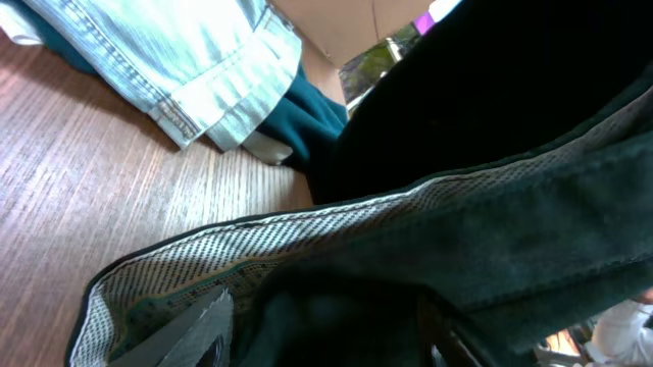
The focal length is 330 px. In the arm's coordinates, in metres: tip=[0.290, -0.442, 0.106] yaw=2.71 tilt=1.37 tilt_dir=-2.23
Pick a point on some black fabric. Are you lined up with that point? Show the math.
Black fabric: pixel (515, 69)
Where the gripper would land if lowered vertically: (293, 314)
Offset right in the image: about 0.063 m
Offset up in the image: about 0.134 m
Image right, in the arm's axes = (cos(yaw), sin(yaw)) = (cos(2.71), sin(2.71)) = (-0.908, 0.418)
Image up, in the arm's axes = (-sin(yaw), cos(yaw)) = (-0.418, -0.908)
Move = offset right * image right + offset up * image up = 0.063 * (-0.908, 0.418) + 0.134 * (-0.418, -0.908) = (-0.113, -0.095) m
Target = tip + move = (0.290, -0.442) + (-0.113, -0.095) = (0.177, -0.537) m
Length of the move = sqrt((-0.113)^2 + (-0.095)^2) = 0.148 m
Lined up (within 0.02 m)? 0.148 >= 0.02, so no
